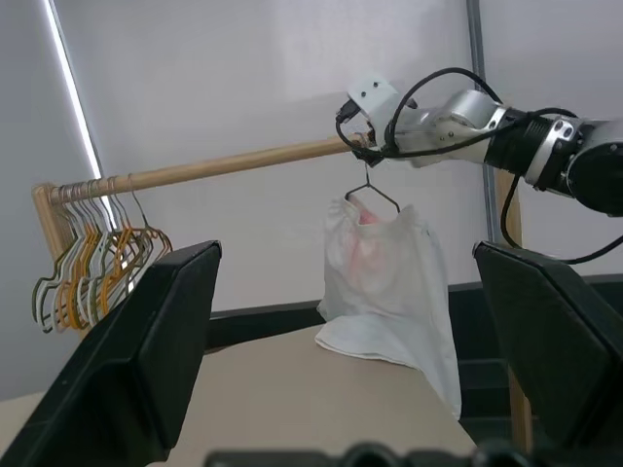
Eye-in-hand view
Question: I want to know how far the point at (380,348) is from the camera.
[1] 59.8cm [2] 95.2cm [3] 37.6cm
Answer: [1]

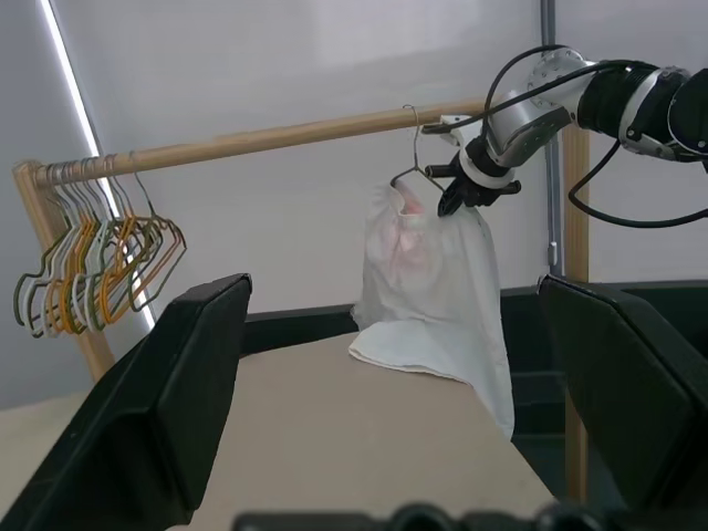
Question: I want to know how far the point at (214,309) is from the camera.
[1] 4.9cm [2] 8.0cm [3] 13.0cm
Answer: [2]

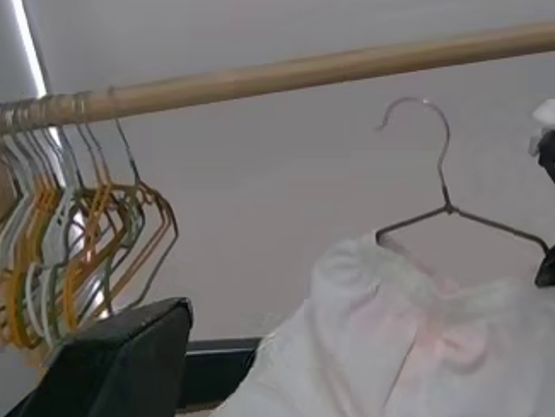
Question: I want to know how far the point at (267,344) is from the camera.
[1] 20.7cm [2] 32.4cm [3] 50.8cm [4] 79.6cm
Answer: [3]

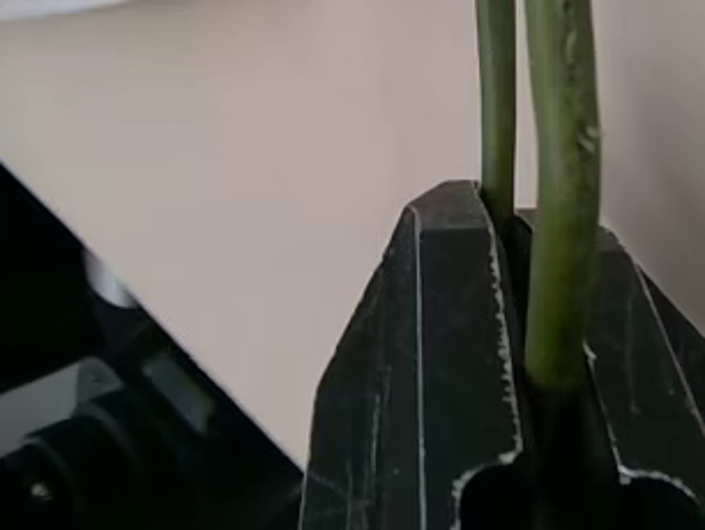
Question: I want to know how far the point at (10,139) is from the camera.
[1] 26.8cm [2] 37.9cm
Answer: [1]

